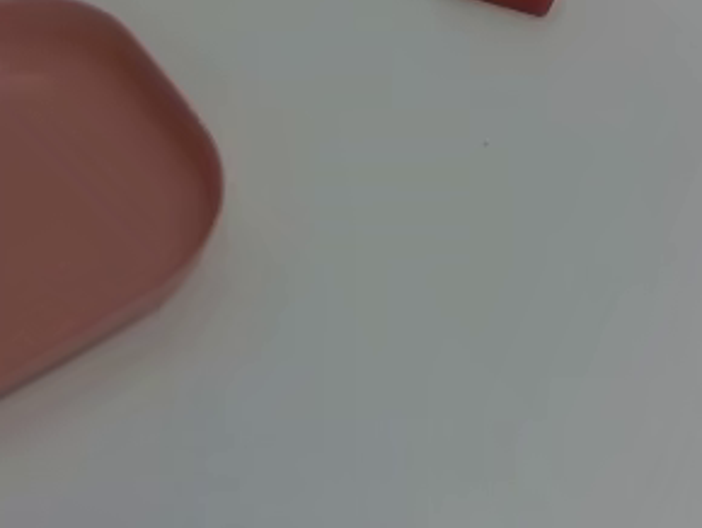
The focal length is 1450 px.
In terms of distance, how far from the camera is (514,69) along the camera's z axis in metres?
0.471

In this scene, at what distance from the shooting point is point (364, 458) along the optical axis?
391 mm

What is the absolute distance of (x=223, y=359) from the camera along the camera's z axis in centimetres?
41.1

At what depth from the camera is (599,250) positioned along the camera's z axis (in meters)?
0.428

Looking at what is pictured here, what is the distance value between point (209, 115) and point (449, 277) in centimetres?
9.9

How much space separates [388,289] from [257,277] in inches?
1.52

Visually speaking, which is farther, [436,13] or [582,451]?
[436,13]

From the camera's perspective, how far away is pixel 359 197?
1.453 feet

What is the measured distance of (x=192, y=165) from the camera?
17.59 inches

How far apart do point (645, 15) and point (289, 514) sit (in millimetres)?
210

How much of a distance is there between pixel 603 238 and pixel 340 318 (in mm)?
82

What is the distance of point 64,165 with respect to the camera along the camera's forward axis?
1.481 ft

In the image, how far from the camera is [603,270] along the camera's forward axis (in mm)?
424

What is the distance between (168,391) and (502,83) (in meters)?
0.149

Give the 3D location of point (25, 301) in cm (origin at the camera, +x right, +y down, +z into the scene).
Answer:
(-9.5, 1.1, 42.3)

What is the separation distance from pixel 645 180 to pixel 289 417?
0.132m

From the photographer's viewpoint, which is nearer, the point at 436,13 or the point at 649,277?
the point at 649,277

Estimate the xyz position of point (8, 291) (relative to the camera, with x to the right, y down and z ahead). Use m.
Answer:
(-0.100, 0.008, 0.425)

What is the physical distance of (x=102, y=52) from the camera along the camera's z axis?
47.0cm

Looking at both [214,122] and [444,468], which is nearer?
[444,468]

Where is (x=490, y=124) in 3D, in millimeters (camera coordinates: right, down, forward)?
(44, -44, 457)
